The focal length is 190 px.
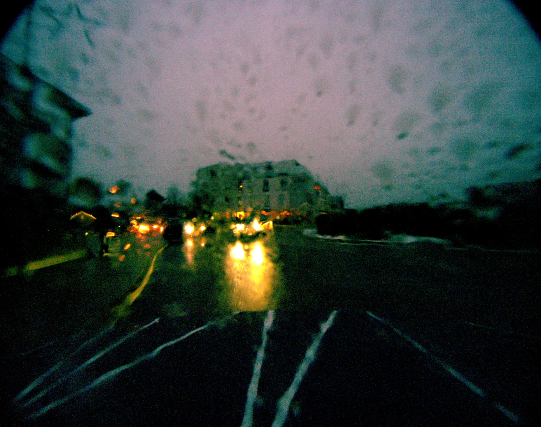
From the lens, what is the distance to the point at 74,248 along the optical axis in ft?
19.4

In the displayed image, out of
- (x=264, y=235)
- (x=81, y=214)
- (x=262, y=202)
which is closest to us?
(x=81, y=214)

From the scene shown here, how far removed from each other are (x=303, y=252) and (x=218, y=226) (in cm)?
2517

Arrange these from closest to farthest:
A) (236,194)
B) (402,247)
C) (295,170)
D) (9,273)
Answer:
(9,273), (402,247), (295,170), (236,194)

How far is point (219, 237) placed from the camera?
1540 cm

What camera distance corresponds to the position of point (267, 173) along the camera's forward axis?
124ft

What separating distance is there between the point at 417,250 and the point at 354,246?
236 centimetres

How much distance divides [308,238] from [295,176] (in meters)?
24.8

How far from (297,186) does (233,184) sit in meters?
14.3

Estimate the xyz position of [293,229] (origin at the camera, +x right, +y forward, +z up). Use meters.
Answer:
(2.56, 22.11, -1.62)

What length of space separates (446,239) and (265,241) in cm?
908

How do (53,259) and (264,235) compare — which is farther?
(264,235)

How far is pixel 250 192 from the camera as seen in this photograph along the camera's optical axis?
39162 millimetres

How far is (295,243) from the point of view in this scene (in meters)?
11.0

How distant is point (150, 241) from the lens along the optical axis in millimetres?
12625

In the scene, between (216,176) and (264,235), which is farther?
(216,176)

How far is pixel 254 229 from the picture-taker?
45.9ft

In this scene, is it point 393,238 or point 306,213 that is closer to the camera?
point 393,238

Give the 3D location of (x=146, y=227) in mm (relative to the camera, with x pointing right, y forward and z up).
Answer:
(-12470, 18891, -1183)

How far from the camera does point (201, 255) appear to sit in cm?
816

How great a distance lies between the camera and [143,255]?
7892 mm

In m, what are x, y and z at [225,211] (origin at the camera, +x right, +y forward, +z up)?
(-9.99, 41.23, 0.96)

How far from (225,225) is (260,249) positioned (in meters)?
24.8
